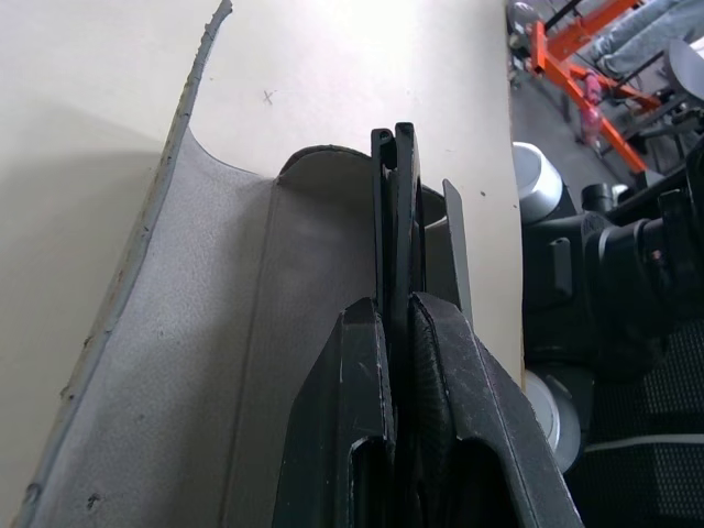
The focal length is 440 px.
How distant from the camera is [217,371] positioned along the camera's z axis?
10.8 cm

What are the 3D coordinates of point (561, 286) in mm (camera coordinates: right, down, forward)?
(151, 14, 319)

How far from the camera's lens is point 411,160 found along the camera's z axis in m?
0.106

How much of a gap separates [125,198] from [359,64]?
0.120m

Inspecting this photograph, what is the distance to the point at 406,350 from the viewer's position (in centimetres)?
8.4

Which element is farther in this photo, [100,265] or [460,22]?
[460,22]

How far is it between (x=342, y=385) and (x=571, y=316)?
291 millimetres

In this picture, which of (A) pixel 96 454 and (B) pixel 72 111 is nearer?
(A) pixel 96 454

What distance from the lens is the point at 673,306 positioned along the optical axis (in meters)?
0.268

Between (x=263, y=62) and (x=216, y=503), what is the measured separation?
0.472 ft

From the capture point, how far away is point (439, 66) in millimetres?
220

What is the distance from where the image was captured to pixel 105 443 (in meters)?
0.091

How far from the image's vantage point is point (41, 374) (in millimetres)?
90

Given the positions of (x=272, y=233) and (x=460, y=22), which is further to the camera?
(x=460, y=22)

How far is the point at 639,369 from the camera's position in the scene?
0.301 m

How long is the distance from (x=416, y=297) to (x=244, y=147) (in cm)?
8.3

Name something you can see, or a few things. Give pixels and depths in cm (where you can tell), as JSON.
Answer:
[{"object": "table", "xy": [66, 242], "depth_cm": 10.3}, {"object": "black glasses", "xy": [395, 198]}]

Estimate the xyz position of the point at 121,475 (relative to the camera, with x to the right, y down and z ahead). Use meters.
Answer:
(-0.050, 0.044, 0.090)
